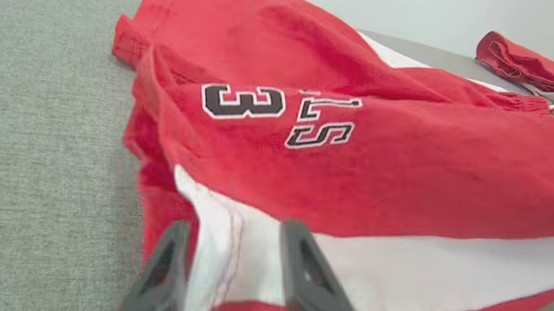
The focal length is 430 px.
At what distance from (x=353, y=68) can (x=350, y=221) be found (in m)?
0.12

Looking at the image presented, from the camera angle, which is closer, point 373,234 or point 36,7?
point 373,234

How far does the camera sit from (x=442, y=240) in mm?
176

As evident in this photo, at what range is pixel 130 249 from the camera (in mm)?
148

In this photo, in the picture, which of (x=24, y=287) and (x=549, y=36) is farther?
(x=549, y=36)

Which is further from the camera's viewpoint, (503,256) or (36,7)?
(36,7)

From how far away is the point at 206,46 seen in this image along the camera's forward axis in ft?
0.82

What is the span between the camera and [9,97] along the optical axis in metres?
0.18

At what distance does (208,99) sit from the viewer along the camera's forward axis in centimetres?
15.5

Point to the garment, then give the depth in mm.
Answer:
[413,152], 164 mm

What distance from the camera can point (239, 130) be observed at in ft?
0.51

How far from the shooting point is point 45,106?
185 mm

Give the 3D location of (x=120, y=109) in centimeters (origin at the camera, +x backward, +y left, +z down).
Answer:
(-20.1, 7.5, -2.2)

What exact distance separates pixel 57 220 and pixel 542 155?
181 mm

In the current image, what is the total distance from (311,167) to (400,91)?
12.0cm

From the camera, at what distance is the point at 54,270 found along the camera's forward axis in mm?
132

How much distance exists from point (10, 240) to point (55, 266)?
0.061 feet

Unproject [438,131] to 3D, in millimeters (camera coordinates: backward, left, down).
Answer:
(-163, -57, -8)
